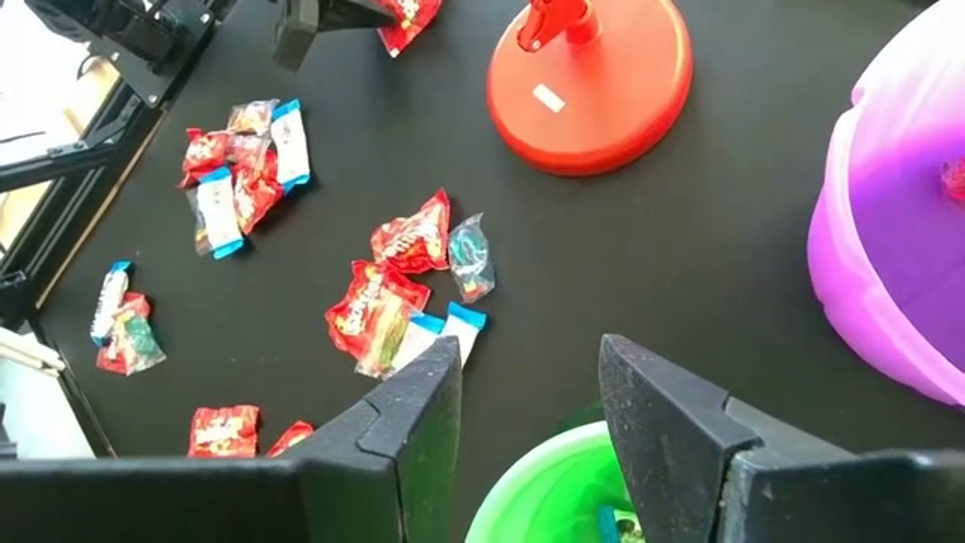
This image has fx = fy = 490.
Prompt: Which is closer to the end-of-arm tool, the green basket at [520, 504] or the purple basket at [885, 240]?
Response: The green basket

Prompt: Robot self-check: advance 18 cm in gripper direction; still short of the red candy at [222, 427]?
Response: Yes

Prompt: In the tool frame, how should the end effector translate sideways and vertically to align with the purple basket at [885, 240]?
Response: Right: 21.6 cm; down: 2.5 cm

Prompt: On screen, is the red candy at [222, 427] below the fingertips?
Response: Yes

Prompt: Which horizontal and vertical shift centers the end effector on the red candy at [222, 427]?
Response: Left: 25.8 cm; down: 23.2 cm

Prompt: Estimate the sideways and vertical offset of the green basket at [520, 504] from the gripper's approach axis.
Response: Right: 0.3 cm; down: 12.6 cm

